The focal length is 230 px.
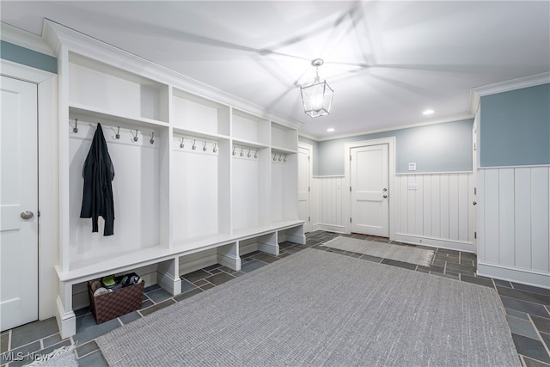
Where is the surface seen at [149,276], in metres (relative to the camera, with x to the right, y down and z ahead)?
(-1.49, 1.11, 2.73)

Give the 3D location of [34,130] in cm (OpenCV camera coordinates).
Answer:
(-209, -46, 199)

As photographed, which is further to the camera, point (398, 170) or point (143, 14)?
point (398, 170)

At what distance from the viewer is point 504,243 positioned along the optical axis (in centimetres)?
290

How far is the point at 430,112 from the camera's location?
4.00 meters

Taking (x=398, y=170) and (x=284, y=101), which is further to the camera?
(x=398, y=170)

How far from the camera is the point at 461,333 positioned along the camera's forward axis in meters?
1.81

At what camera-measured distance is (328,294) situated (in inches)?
97.2

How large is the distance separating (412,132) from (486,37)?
2863 mm

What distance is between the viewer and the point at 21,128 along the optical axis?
194 cm

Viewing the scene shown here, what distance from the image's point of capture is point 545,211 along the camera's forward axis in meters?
2.69

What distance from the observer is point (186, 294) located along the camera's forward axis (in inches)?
98.7

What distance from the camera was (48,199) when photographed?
2041 millimetres

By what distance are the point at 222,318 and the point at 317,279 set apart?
129cm

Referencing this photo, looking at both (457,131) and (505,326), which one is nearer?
(505,326)

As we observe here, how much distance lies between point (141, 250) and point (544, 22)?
13.7ft

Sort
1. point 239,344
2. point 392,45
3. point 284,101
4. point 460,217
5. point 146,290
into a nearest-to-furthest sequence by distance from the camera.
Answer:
point 239,344, point 392,45, point 146,290, point 284,101, point 460,217

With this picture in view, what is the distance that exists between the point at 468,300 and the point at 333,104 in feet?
9.59

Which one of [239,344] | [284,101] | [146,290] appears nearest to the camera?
[239,344]

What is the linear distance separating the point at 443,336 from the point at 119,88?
12.3 ft

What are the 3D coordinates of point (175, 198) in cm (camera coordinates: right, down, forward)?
(-129, 20, 298)

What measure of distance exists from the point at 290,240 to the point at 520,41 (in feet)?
13.4

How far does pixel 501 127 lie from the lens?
2939 mm
